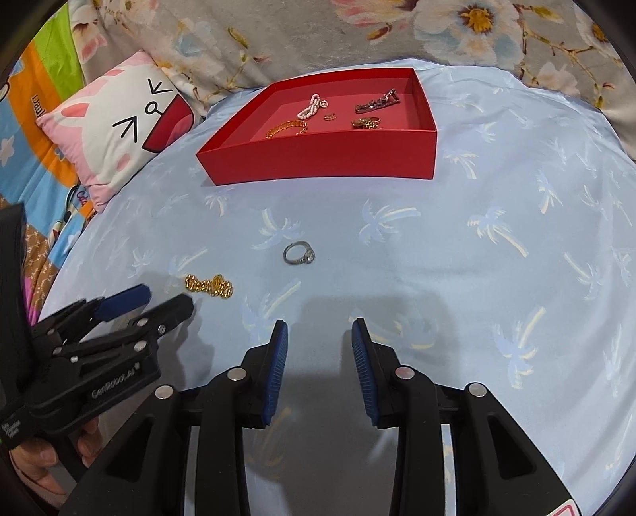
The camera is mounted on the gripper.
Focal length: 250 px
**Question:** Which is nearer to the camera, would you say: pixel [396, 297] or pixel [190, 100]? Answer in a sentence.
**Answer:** Between pixel [396, 297] and pixel [190, 100], the one closer to the camera is pixel [396, 297].

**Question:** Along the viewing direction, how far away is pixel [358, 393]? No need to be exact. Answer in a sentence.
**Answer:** Measured from the camera, pixel [358, 393] is 115 millimetres away.

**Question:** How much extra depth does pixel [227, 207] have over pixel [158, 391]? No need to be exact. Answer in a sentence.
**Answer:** Taking pixel [158, 391] as the reference, pixel [227, 207] is farther away by 171 millimetres.

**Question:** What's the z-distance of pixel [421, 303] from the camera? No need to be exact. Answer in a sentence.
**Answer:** The z-distance from the camera to pixel [421, 303] is 135 millimetres.

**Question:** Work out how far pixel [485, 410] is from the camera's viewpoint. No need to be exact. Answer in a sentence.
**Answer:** The distance between the lens and pixel [485, 410] is 54 millimetres.

